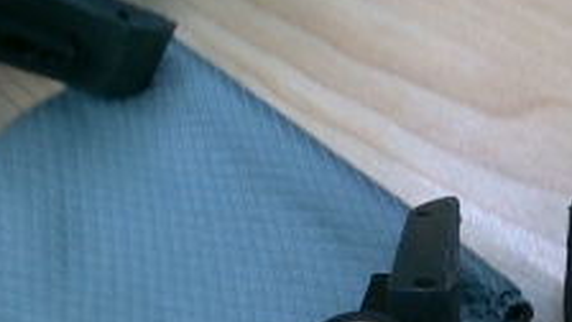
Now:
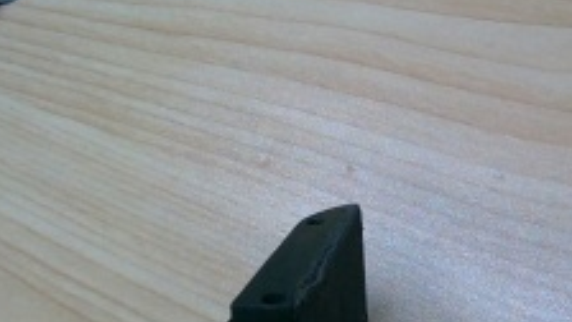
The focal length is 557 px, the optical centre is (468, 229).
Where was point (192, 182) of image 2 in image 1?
out of view
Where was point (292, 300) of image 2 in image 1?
on the gripper
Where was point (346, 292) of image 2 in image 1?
on the gripper
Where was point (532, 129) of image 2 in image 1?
out of view
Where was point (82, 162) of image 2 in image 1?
out of view
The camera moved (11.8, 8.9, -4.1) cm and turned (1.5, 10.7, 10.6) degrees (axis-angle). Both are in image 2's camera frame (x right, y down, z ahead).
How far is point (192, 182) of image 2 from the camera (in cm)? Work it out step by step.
Same point in image 1: out of view, so can't triangulate
Depth: about 12.2 cm
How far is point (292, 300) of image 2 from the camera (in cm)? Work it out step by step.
Same point in image 1: it moves with the camera, so can't triangulate
Depth: about 6.5 cm
